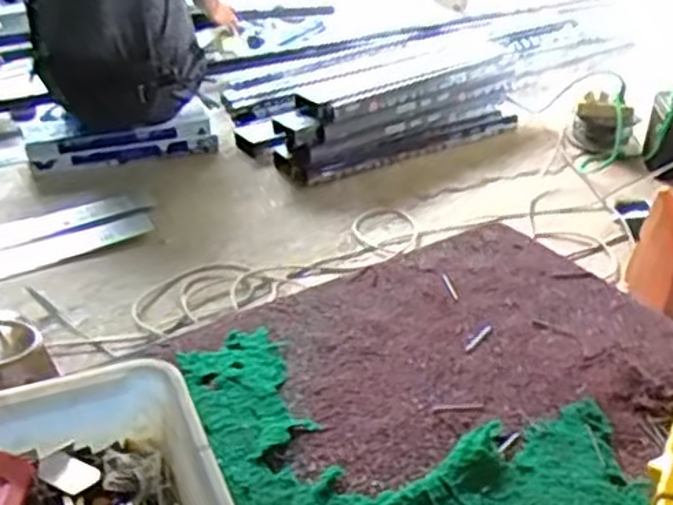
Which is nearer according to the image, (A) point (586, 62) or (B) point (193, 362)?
(B) point (193, 362)

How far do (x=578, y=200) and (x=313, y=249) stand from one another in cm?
63.9

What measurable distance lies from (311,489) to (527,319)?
234 millimetres

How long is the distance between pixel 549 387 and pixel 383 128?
165.2cm

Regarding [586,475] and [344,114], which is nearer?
[586,475]

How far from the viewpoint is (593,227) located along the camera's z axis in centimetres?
196.1

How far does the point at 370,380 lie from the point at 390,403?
28mm

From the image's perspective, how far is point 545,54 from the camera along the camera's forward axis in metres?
2.70

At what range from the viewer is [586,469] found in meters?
0.52

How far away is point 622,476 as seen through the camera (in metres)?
0.52

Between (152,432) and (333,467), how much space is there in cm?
11.2

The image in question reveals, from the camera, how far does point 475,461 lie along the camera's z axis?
516mm

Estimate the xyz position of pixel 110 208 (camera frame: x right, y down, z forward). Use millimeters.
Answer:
(-487, -93, 1991)

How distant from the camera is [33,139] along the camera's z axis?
2182 mm

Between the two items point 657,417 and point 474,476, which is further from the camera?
point 657,417

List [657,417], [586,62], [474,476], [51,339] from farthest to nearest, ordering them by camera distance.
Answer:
[586,62] > [51,339] > [657,417] > [474,476]

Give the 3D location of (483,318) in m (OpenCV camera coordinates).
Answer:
(0.110, 0.049, 0.657)

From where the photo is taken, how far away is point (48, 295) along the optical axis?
1734 mm

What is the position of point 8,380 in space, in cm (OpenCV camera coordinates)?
(-31.2, 12.4, 87.0)

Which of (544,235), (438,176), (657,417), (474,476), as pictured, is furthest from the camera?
(438,176)

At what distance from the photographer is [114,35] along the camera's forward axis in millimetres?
2009

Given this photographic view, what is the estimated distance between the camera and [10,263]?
1816 mm

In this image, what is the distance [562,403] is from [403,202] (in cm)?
147.9
